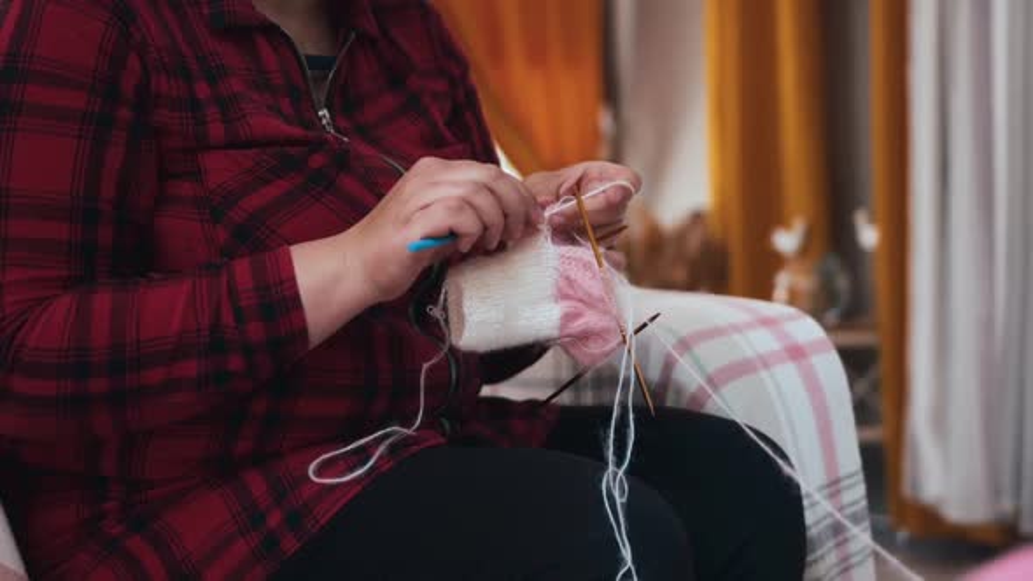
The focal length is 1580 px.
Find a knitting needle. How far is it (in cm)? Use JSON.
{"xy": [603, 268], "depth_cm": 123.4}
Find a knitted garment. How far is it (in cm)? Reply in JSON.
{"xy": [534, 301], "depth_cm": 118.2}
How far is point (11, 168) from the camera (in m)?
1.073
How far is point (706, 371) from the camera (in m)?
1.471
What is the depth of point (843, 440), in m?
1.471
